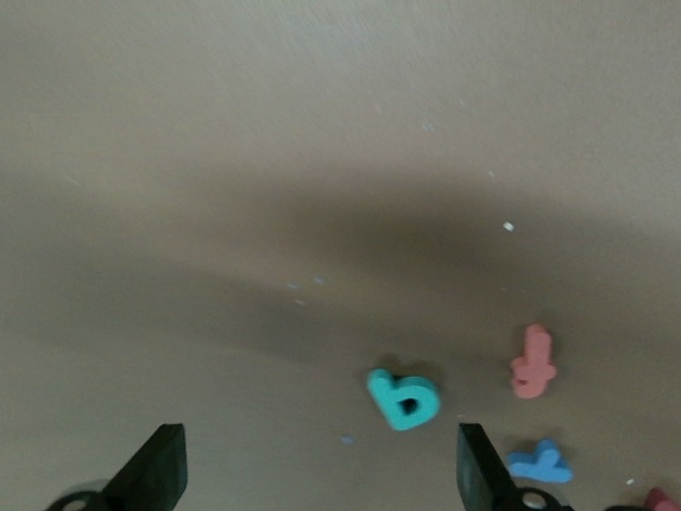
The distance from the camera to point [371, 134] is 18 centimetres.
The distance from the camera to point [618, 479] is 23 centimetres.
The distance from the camera to point [424, 264] is 20 centimetres.
